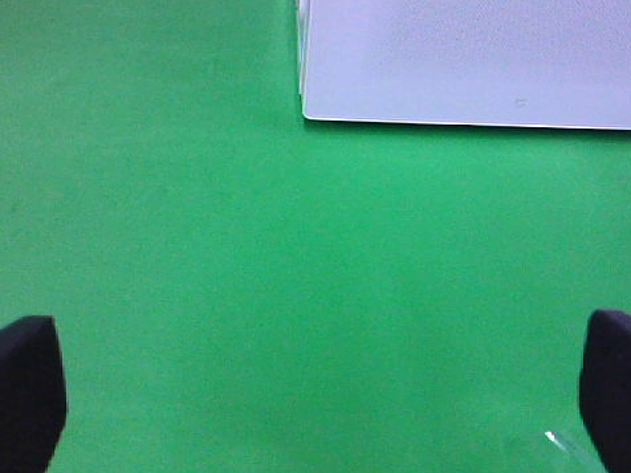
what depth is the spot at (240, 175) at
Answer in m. 0.465 m.
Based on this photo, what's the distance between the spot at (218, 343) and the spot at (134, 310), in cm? 5.5 cm.
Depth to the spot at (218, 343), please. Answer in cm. 38.0 cm.
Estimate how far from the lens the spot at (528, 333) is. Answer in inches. 15.5 in.
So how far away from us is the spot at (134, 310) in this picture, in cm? 39.1 cm.
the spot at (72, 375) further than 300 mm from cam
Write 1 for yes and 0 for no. 1
